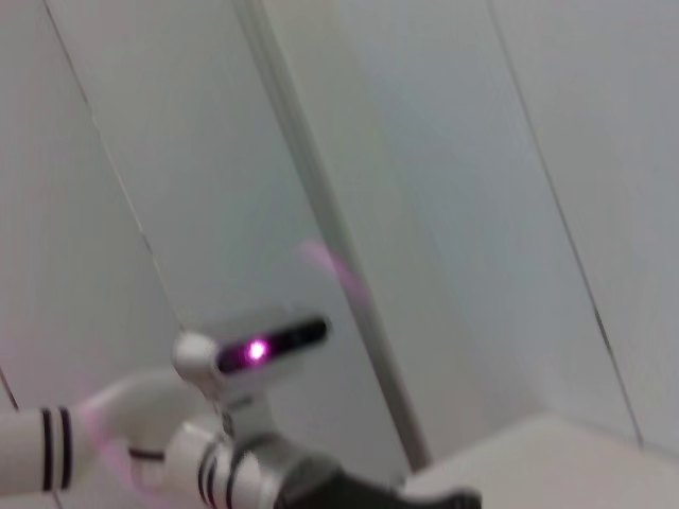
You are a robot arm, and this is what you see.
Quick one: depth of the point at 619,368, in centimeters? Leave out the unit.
65.6
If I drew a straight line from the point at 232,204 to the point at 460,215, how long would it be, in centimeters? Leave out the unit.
55.9
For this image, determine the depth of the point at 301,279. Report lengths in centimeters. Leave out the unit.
129.3
